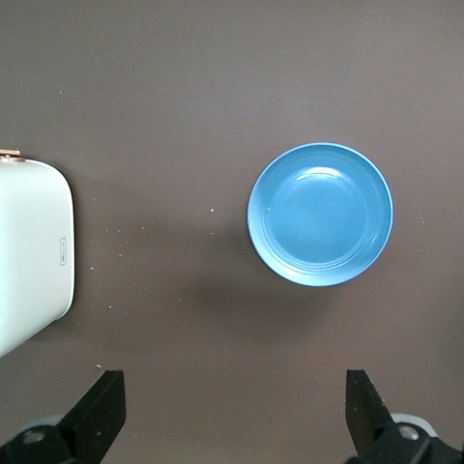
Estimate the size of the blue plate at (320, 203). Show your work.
Physical size ≈ 19.7 cm
Edge pixels: (247, 214), (391, 214)
Size in pixels = 391 - 247 = 144 px
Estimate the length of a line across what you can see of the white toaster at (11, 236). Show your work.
Physical size ≈ 25.2 cm
Edge pixels: (11, 150), (11, 349)
Size in pixels = 349 - 150 = 199 px
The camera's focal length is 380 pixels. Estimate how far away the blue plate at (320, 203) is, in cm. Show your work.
Distance = focal length · physical size / size in pixels = 380 · 19.7 / 144 = 52.0 cm
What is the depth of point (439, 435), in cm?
60.3
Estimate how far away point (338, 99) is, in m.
0.508
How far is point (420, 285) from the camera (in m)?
0.556
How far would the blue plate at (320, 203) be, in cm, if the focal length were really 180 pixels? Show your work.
Distance = focal length · physical size / size in pixels = 180 · 19.7 / 144 = 24.6 cm
